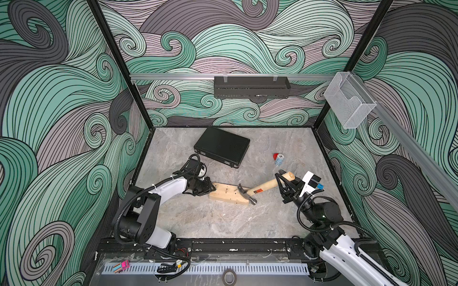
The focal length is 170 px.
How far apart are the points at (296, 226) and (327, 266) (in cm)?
17.8
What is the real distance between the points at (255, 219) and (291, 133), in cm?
64.3
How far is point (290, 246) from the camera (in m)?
0.754
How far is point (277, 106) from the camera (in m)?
1.159
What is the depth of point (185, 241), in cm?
77.9
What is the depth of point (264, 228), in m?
0.810
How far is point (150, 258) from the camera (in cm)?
72.6
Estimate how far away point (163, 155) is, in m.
1.081
